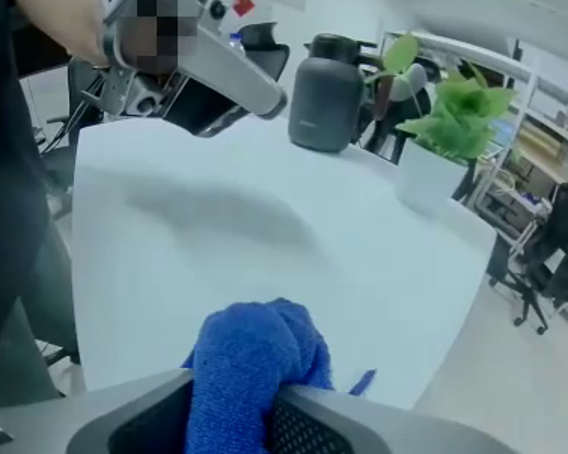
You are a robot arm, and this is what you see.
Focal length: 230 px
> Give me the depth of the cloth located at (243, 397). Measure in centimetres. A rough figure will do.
That's 7 centimetres.
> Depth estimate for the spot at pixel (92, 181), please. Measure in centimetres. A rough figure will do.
25 centimetres, roughly.
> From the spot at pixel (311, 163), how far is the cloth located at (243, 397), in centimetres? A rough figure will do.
38 centimetres
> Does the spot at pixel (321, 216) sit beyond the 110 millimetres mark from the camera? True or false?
true
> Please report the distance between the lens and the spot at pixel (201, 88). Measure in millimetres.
I'd say 172 millimetres.
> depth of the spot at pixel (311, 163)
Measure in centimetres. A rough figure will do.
Looks like 40 centimetres.
